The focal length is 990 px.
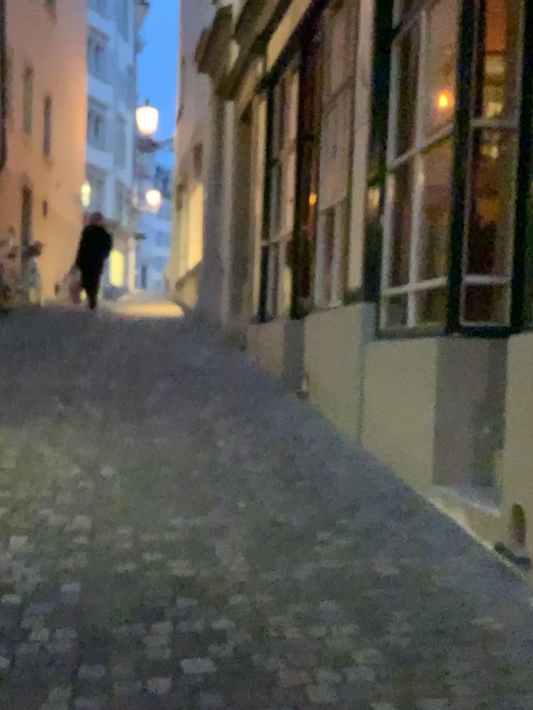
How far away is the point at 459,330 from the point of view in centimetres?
496

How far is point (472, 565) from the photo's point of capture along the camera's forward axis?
3.73 metres

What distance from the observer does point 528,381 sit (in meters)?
3.71

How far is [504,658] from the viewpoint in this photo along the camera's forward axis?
2934mm

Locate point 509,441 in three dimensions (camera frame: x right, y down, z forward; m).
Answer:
(0.94, 0.33, 3.84)

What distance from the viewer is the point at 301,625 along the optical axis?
10.2 feet

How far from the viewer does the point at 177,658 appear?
113 inches

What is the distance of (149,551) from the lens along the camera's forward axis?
3.72 m

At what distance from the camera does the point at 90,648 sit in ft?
9.51

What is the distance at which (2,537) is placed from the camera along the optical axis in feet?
12.4
